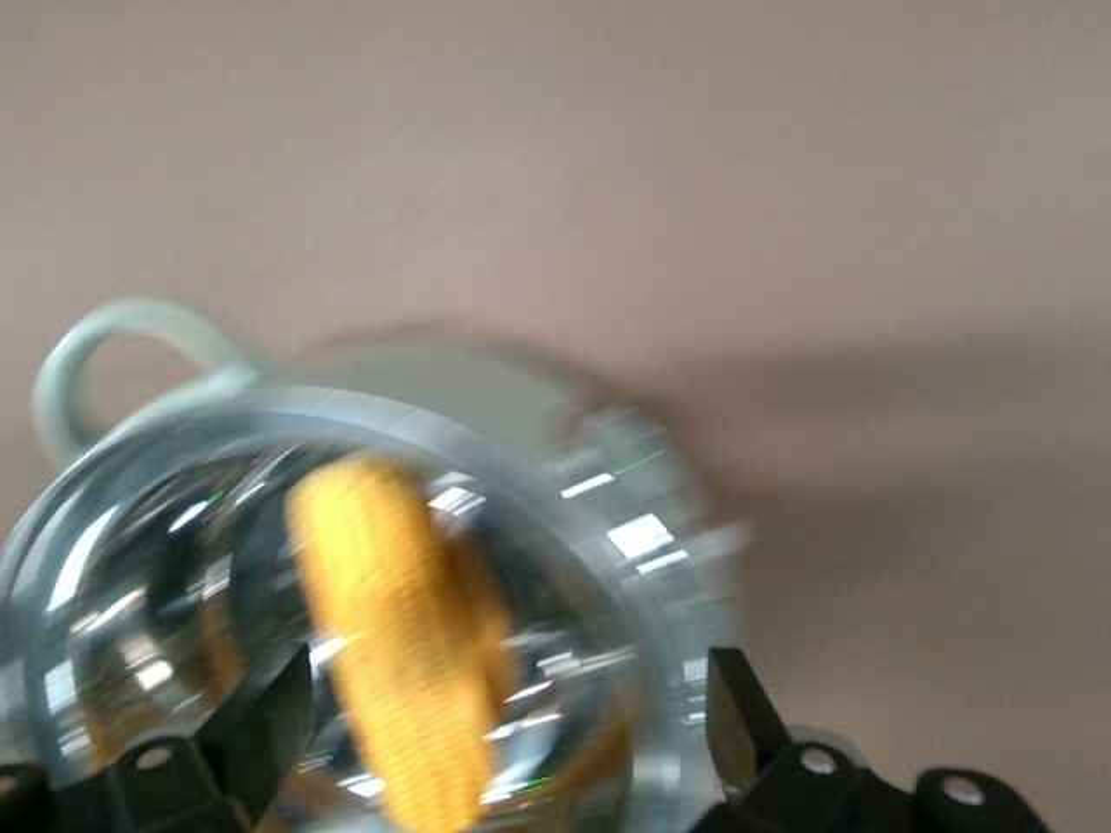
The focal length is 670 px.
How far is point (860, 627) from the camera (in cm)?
31.3
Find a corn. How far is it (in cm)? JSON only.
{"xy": [391, 669], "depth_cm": 21.1}
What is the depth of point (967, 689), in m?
0.311
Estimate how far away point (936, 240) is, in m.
0.275
